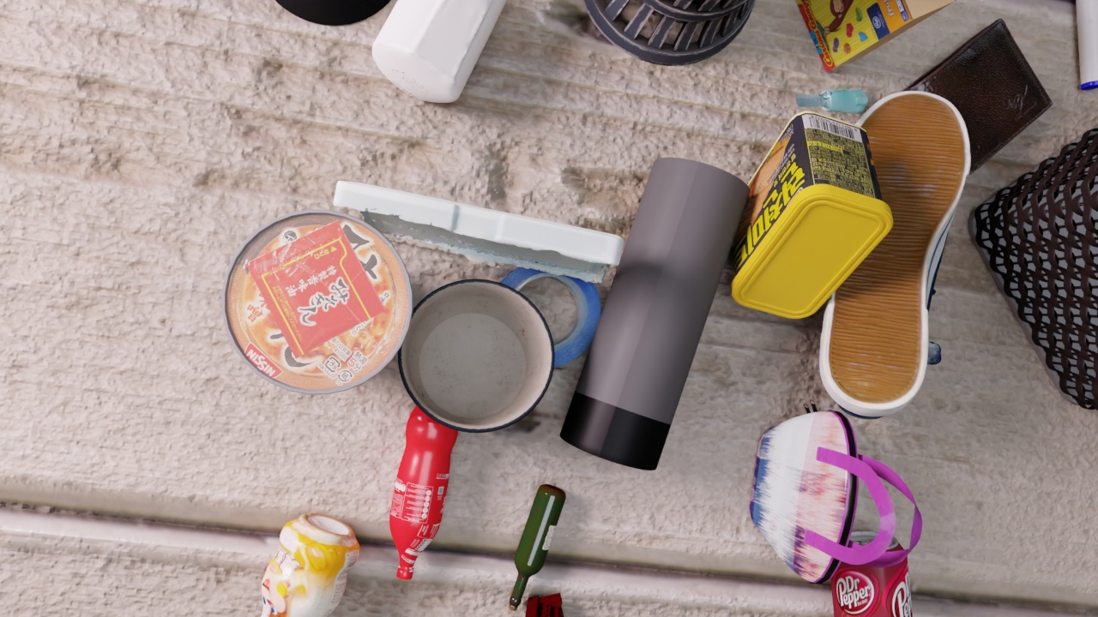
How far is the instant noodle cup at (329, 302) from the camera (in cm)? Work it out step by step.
Endpoints: (223, 306), (412, 306)
Actual size: about 14.0 cm
Size in pixels = 412 - 223 = 189 px
Focal length: about 790 px
Depth = focal length * actual size / size in pixels = 790 * 14.0 / 189 = 58.5 cm
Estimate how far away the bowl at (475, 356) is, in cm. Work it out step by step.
Endpoints: (397, 356), (553, 356)
Actual size: about 12.0 cm
Size in pixels = 553 - 397 = 156 px
Depth = focal length * actual size / size in pixels = 790 * 12.0 / 156 = 60.8 cm
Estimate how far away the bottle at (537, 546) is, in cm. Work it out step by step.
Endpoints: (554, 485), (512, 610)
Actual size: about 11.0 cm
Size in pixels = sqrt((554 - 512)^2 + (610 - 485)^2) = 132 px
Depth = focal length * actual size / size in pixels = 790 * 11.0 / 132 = 65.8 cm
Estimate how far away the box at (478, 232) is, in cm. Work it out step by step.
Endpoints: (334, 204), (618, 262)
Actual size: about 21.4 cm
Size in pixels = sqrt((618 - 334)^2 + (262 - 204)^2) = 290 px
Depth = focal length * actual size / size in pixels = 790 * 21.4 / 290 = 58.3 cm
